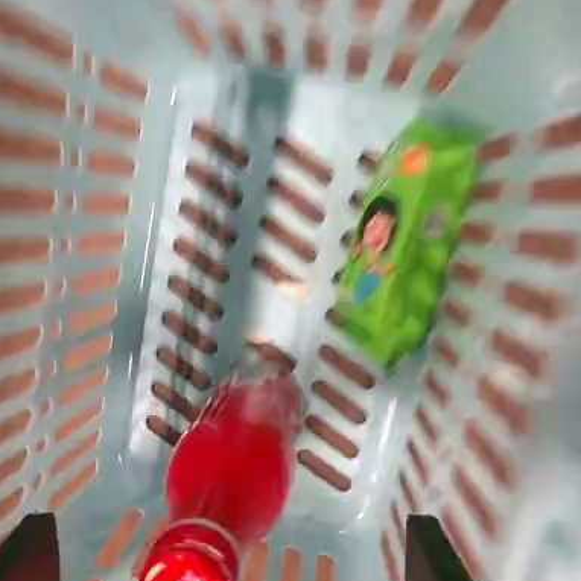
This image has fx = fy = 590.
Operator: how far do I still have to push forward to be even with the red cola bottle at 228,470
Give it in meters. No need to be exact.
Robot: 0.05 meters
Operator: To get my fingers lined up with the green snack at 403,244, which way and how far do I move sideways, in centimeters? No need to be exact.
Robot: 7 centimeters right
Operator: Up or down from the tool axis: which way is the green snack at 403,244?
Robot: Up
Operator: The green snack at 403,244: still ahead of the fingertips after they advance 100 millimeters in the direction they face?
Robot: Yep
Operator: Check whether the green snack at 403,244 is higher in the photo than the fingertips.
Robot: Yep
